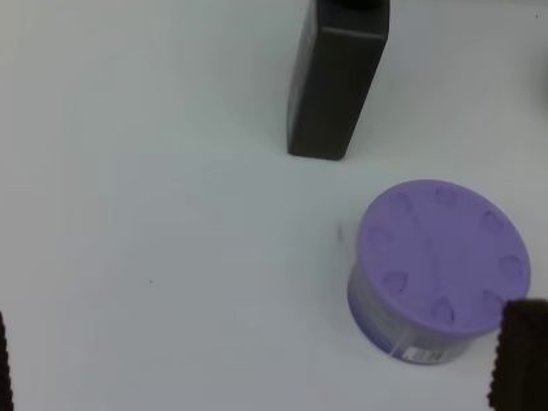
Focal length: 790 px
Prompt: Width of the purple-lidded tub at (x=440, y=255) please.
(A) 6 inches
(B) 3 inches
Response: (B) 3 inches

